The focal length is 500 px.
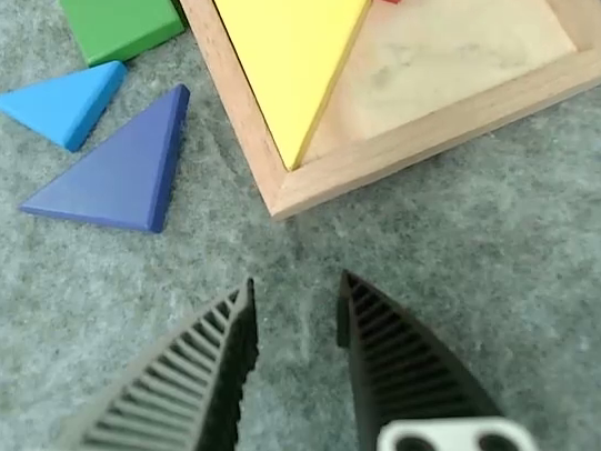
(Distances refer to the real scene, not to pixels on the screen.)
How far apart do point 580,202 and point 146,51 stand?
14.3cm

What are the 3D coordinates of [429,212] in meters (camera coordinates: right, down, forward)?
(0.038, -0.004, 0.148)

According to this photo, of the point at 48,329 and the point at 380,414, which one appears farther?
the point at 48,329

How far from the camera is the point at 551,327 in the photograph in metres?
0.136

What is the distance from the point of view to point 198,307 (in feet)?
0.487

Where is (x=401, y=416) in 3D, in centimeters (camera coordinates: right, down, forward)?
(1.8, 3.3, 8.8)

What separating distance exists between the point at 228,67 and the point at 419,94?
0.060 metres

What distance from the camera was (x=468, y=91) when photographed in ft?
0.490

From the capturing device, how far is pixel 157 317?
15.0cm

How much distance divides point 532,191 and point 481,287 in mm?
32

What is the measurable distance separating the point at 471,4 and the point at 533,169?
5.5 cm

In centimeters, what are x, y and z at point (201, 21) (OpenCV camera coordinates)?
(-3.2, -6.6, 16.3)

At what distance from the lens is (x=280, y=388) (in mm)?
139

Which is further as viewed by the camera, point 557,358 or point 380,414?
point 557,358

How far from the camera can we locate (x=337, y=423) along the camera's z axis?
0.137m

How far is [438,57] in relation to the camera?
0.154 meters

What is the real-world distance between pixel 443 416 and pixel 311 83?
102 millimetres

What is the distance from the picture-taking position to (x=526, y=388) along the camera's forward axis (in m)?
0.133

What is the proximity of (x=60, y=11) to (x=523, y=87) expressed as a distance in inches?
6.26

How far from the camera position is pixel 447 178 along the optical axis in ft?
0.491
